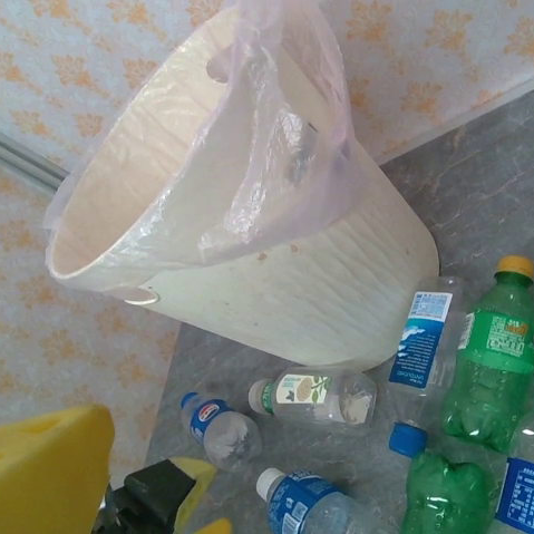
**After a horizontal flip of this frame, like a selfie preview, where would the green bottle at <497, 357> appear: right or left?
[a] right [b] left**
[b]

**If the photo is cropped starting at the upper edge, would the green bottle at <497, 357> be removed before the yellow cap at <517, 264>?
[a] no [b] yes**
[a]

**From the camera's view, if the gripper moved a little rightward, would the space between it and the yellow cap at <517, 264> get smaller or larger?
[a] larger [b] smaller**
[b]

